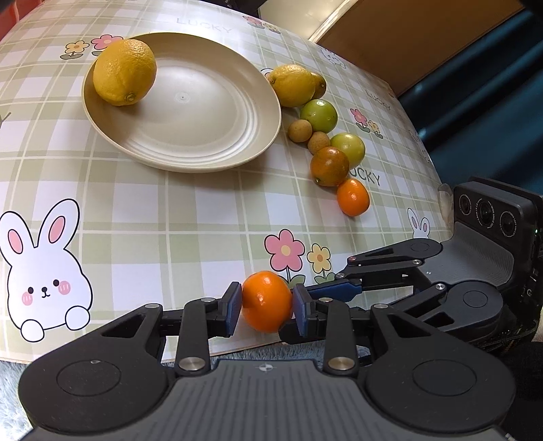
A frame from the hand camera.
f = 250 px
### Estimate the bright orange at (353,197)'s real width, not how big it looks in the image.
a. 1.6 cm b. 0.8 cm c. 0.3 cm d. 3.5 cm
d.

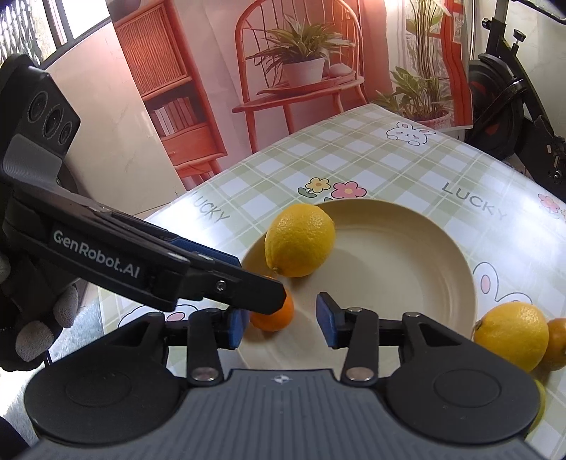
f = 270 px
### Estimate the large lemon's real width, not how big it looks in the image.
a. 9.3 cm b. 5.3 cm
b.

